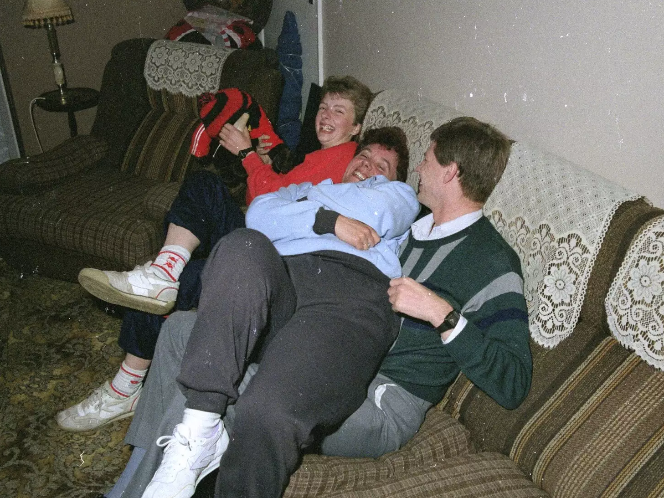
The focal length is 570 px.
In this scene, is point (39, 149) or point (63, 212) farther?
point (39, 149)

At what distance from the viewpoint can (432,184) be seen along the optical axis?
1616 mm

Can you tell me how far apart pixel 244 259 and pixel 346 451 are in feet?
1.75

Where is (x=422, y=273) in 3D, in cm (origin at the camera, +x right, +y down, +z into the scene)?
(25, 7, 155)

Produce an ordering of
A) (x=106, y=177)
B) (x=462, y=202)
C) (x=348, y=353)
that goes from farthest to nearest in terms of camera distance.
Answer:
(x=106, y=177) → (x=462, y=202) → (x=348, y=353)

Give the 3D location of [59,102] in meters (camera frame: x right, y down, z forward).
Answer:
(-1.68, -0.90, 3.49)

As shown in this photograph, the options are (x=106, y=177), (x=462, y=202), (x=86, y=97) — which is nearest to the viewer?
(x=462, y=202)

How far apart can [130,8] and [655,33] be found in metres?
3.56

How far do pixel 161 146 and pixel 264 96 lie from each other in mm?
615

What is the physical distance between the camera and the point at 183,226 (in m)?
1.91

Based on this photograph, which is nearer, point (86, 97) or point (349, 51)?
point (349, 51)

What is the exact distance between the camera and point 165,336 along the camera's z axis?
1501mm

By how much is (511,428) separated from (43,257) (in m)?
2.25

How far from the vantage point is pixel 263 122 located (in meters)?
2.33

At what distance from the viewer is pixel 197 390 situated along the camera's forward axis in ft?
4.01

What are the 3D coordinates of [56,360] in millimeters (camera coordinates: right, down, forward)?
(-1086, 438, 2229)

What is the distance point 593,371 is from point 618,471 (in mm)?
222

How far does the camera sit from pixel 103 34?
3900mm

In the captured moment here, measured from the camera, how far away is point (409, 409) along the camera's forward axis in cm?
142

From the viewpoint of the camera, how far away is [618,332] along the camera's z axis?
1286 mm

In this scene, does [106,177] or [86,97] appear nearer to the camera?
[106,177]

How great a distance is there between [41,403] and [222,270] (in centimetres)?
118

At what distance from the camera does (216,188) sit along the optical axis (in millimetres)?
2024
